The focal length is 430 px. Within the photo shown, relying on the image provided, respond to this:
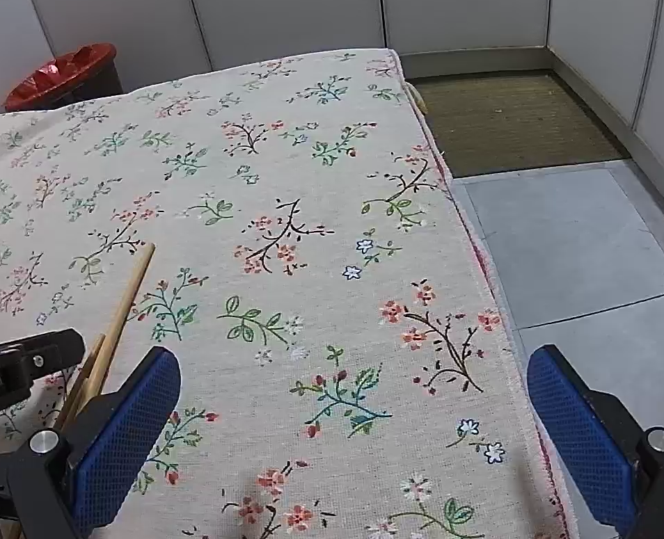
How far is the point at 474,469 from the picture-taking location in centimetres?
14.4

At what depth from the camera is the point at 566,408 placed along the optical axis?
0.087 m

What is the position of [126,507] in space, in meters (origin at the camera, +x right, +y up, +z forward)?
(-0.092, -0.107, 0.153)

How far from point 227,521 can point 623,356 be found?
0.519 m

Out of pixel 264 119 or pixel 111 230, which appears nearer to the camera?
pixel 111 230

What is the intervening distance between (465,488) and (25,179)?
0.441 meters

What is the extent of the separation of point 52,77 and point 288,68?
0.710m

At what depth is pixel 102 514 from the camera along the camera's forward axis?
6.7 cm

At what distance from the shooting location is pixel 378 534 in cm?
13.5

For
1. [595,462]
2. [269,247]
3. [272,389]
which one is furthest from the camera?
[269,247]

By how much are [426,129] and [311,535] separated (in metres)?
0.271

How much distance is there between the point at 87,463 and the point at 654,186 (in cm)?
87.2

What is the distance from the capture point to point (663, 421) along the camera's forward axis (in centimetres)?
38.7

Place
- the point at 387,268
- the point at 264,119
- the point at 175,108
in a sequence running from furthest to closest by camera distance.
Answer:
the point at 175,108, the point at 264,119, the point at 387,268

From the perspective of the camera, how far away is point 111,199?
0.291 metres

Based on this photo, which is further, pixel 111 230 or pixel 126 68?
pixel 126 68

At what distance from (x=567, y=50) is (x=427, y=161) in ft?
2.601

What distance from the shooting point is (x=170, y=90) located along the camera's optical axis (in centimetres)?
39.0

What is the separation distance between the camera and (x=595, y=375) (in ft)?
1.485

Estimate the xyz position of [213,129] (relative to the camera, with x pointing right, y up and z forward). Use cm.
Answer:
(-9.7, 11.1, 32.3)

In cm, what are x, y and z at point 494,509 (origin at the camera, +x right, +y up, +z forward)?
(5.7, -8.9, 13.1)

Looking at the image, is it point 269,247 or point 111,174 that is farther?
point 111,174

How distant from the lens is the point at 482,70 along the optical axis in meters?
0.908
